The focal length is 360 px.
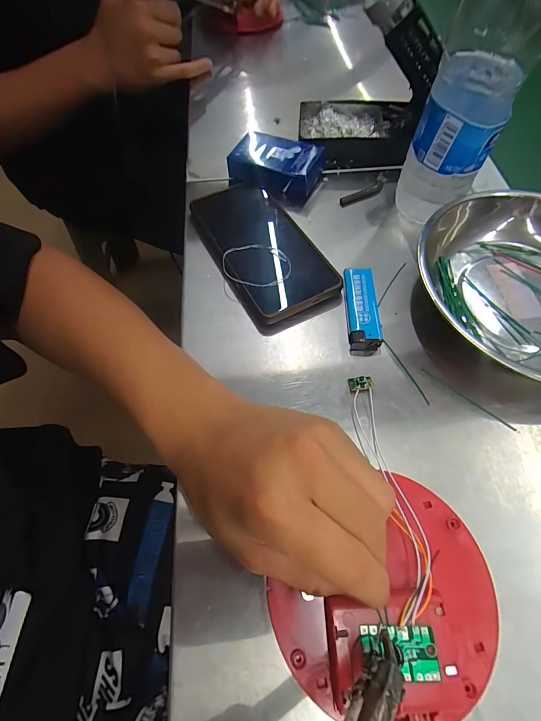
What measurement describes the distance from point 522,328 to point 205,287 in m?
0.26

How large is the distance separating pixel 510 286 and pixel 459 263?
45mm

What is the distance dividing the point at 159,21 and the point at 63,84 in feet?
0.52

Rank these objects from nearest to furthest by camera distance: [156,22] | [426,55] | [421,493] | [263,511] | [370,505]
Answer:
[263,511], [370,505], [421,493], [426,55], [156,22]

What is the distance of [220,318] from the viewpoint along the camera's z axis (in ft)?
0.99

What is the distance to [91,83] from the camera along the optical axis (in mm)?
492

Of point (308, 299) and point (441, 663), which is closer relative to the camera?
point (441, 663)

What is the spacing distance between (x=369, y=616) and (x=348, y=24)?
0.81 m

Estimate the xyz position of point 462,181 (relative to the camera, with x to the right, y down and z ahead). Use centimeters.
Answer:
(16.3, -15.2, 30.2)

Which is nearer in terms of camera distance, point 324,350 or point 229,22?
point 324,350

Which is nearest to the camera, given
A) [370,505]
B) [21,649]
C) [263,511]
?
[263,511]

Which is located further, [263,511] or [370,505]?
[370,505]

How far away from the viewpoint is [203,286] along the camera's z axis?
0.32 m

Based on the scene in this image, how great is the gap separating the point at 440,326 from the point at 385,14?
0.27 metres

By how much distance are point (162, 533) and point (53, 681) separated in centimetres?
11.9

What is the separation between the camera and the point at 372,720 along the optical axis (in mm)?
139

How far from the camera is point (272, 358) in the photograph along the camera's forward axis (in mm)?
282

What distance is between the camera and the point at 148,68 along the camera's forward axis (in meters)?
0.47

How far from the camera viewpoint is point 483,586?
206mm

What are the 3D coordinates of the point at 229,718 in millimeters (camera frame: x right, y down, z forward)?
(-28, 243, 255)

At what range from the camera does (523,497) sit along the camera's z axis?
9.09 inches

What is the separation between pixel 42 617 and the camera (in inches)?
11.41

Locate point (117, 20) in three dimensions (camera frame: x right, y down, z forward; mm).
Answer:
(-185, -412, 423)
